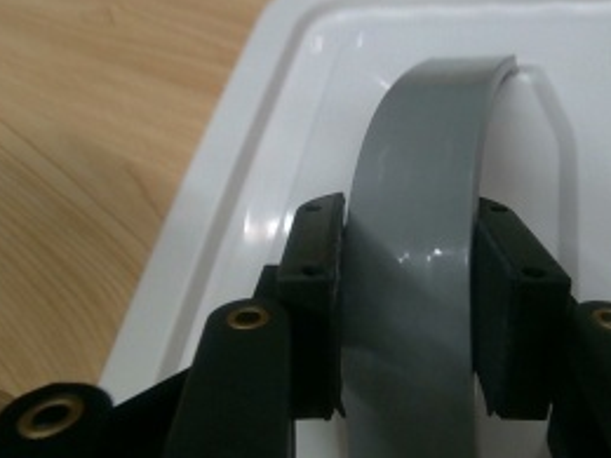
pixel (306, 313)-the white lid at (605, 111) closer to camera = pixel (306, 313)
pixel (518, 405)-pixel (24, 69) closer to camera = pixel (518, 405)
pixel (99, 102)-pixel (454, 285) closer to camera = pixel (454, 285)
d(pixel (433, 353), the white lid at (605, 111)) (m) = 0.109
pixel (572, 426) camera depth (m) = 0.064
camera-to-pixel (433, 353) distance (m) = 0.077
